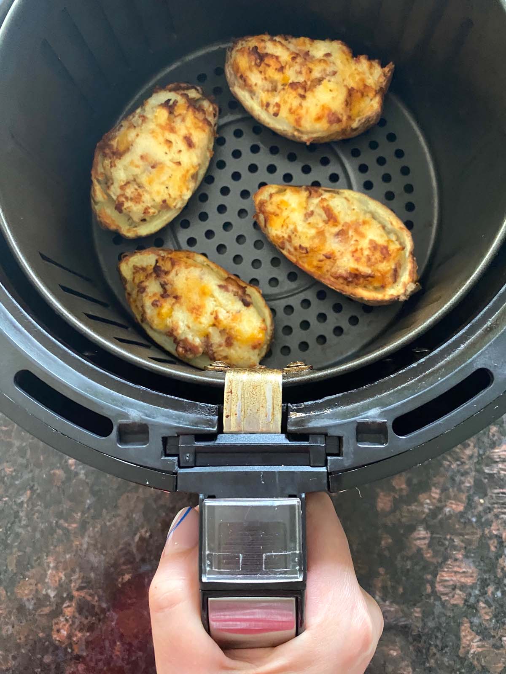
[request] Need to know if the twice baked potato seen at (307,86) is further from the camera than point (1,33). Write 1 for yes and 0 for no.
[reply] 1
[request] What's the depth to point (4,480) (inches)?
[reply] 17in
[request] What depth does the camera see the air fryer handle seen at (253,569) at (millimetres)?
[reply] 279mm
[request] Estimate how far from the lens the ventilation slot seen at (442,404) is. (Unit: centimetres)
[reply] 31cm
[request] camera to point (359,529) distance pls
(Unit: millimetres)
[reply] 422mm
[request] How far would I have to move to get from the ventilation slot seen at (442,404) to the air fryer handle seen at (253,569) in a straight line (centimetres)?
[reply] 11cm
